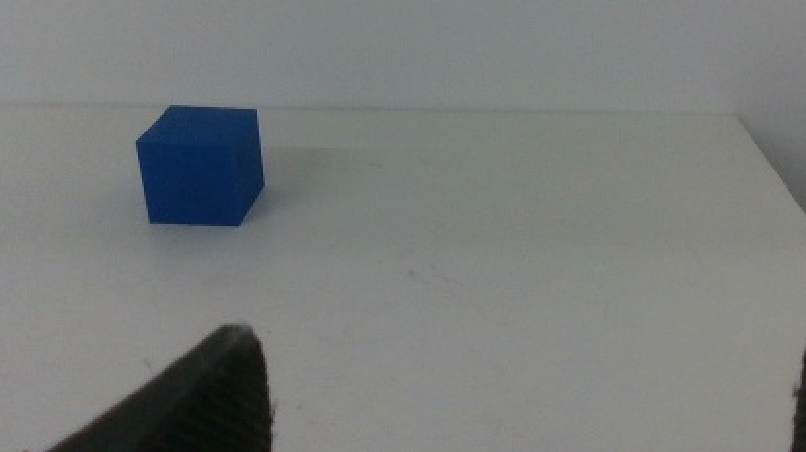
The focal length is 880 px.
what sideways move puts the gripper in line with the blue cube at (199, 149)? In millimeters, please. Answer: 164 mm left
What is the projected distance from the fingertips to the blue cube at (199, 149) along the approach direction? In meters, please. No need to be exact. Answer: approximately 0.34 m
